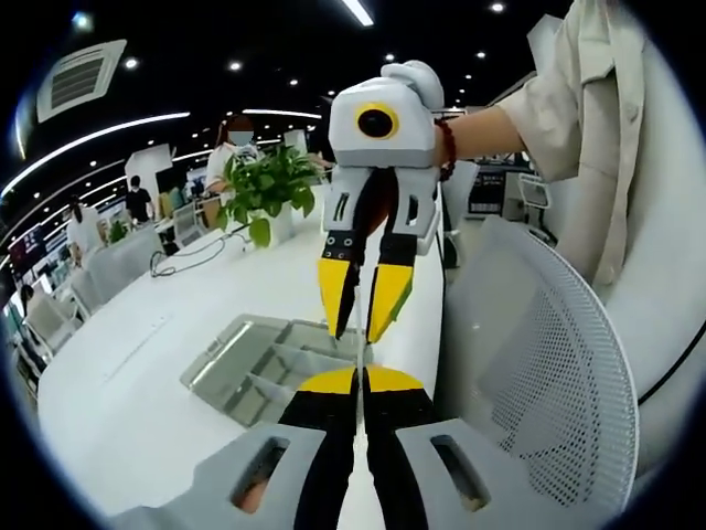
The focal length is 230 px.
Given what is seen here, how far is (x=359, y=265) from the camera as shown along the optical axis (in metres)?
0.153

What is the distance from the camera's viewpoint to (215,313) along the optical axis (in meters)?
0.413

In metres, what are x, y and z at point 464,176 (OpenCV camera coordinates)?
(0.631, -0.522, 1.215)

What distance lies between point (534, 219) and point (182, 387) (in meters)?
3.110

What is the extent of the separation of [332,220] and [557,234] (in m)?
2.660

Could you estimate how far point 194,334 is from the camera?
13.98 inches

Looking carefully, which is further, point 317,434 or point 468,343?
point 468,343

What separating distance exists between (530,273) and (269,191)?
0.655m

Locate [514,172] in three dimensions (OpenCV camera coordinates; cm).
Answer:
(181.4, -106.0, 211.8)

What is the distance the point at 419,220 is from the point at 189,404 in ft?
1.184

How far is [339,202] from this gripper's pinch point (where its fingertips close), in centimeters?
11.6

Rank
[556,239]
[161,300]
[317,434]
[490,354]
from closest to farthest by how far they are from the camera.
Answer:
[317,434] → [490,354] → [161,300] → [556,239]

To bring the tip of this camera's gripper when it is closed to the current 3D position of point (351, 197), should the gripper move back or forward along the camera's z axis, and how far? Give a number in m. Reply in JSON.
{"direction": "forward", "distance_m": 0.049}

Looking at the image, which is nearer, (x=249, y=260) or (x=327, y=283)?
(x=327, y=283)

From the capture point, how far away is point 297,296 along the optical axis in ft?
1.435

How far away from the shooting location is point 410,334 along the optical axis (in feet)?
1.021

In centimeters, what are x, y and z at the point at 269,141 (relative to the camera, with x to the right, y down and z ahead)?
(-223.2, -305.4, 495.9)

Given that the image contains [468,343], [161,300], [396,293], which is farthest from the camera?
[161,300]

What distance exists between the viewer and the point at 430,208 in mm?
147

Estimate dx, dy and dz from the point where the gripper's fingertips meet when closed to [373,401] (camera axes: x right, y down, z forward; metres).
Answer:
(0.002, -0.009, -0.042)

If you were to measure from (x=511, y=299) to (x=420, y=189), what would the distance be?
159 millimetres

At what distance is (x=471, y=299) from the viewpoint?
0.285 metres

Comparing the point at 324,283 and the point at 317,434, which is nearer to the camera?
the point at 317,434

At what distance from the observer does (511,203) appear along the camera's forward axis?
2.276 meters

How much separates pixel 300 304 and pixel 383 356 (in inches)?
7.66

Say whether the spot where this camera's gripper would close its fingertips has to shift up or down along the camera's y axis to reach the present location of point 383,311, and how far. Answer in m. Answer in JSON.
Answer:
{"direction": "up", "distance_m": 0.032}

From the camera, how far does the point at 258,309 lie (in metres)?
0.409
